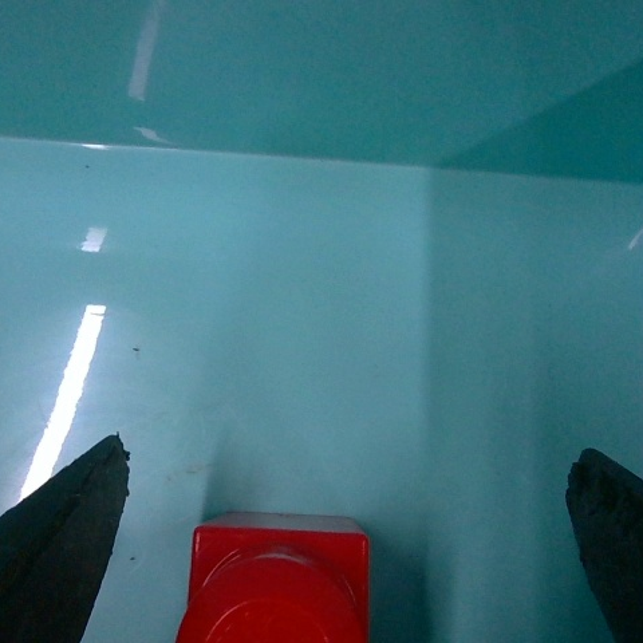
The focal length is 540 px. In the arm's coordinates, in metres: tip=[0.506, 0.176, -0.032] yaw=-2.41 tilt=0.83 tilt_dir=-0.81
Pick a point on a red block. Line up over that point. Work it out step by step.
Red block: at (279, 576)
Spot straight below the gripper: (343, 469)
Offset right in the picture ≈ -0.011 m
Offset up in the picture ≈ -0.018 m
Picture right, in the arm's axes = (cos(yaw), sin(yaw)) = (cos(-2.41), sin(-2.41)) = (-0.744, -0.668)
Picture up, in the arm's axes = (-sin(yaw), cos(yaw)) = (0.668, -0.744)
Move = offset right * picture right + offset up * picture up = -0.011 * (-0.744, -0.668) + (-0.018) * (0.668, -0.744) = (-0.004, 0.021) m
Goal = tip + move = (0.506, 0.176) + (-0.004, 0.021) = (0.502, 0.197) m
Distance to move = sqrt((-0.004)^2 + 0.021^2) = 0.021 m
Lined up before the move (within 0.02 m)? 0.021 >= 0.02, so no
